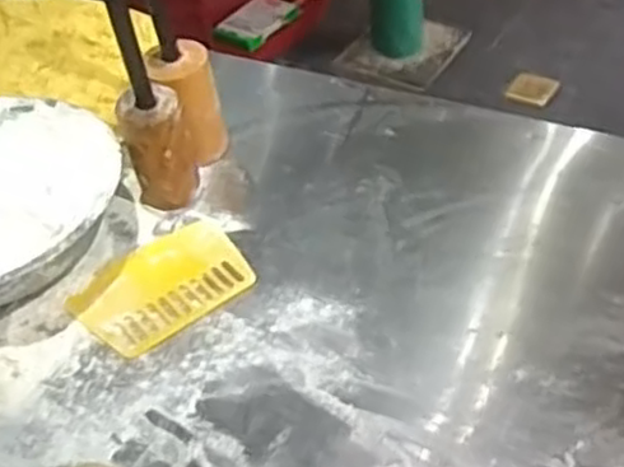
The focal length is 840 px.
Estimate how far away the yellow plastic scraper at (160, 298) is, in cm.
80.1
